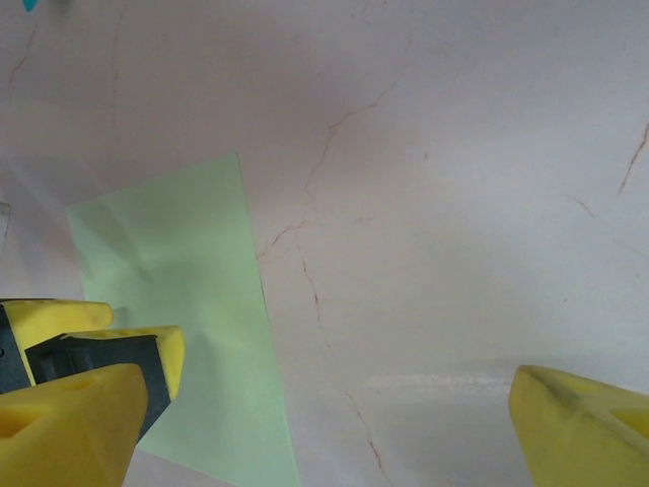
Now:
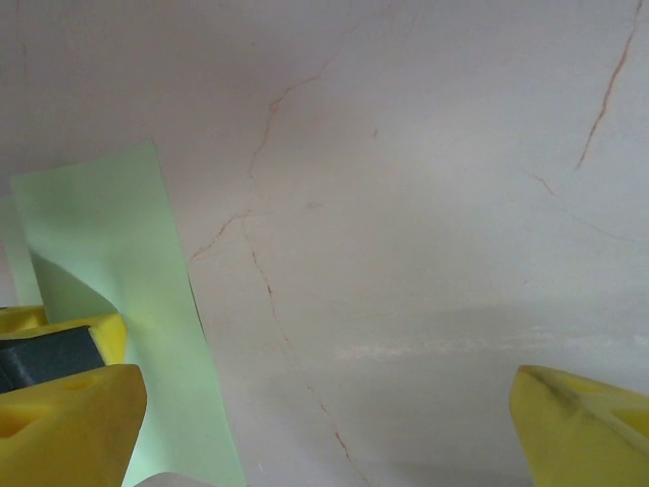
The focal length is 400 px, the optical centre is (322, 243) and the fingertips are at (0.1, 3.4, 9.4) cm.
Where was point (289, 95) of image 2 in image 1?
[348, 120]
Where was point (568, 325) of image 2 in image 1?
[608, 345]
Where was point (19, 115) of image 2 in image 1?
[108, 131]
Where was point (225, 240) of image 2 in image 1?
[278, 249]
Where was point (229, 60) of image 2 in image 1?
[297, 87]
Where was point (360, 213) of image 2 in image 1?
[407, 229]
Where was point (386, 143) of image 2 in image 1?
[435, 166]
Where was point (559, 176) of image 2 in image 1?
[600, 200]
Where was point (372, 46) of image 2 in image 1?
[427, 79]
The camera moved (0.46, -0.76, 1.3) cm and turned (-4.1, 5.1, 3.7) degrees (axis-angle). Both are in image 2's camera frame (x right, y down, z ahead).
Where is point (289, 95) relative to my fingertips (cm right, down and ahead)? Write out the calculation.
In image 1: (348, 120)
Lens distortion: small
Corrected for the turn = (348, 120) rotated by (4.1, -5.1, -3.7) degrees = (303, 88)
Disparity in x = 303 - 289 = 14 px
Pixels from centre = 303 - 322 = -19 px
Depth = (focal length * move right - pixels from centre * move ahead) / disparity = (400 * 0.46 - (-19) * 1.3) / 14 = (184 - (-24.7)) / 14 = 208.7 / 14 = 14.9 cm
Right of the camera = (x - centre x) * depth / focal length = (289 - 322) * 14.9 / 400 = -1.2 cm
Down from the camera = (y - centre y) * depth / focal length = (95 - 243) * 14.9 / 400 = -5.5 cm
Offset = (right, down, depth) - fingertips = (-1.2, -5.5, 14.9) - (0.1, 3.4, 9.4) = (-1.3, -8.9, 5.5) cm
Between the fingers? no
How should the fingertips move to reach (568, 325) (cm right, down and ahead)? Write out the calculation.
In image 1: (608, 345)
Lens distortion: small
Corrected for the turn = (608, 345) rotated by (4.1, -5.1, -3.7) degrees = (559, 294)
Disparity in y = 294 - 325 = -31 px
Pixels from centre = 294 - 243 = 51 px
Depth = (focal length * move down - pixels from centre * move ahead) / disparity = (400 * (-0.76) - 51 * 1.3) / (-31) = (-304 - 66.3) / (-31) = -370.3 / (-31) = 11.9 cm
Right of the camera = (x - centre x) * depth / focal length = (568 - 322) * 11.9 / 400 = 7.3 cm
Down from the camera = (y - centre y) * depth / focal length = (325 - 243) * 11.9 / 400 = 2.4 cm
Offset = (right, down, depth) - fingertips = (7.3, 2.4, 11.9) - (0.1, 3.4, 9.4) = (7.2, -1.0, 2.5) cm
Between the fingers? no
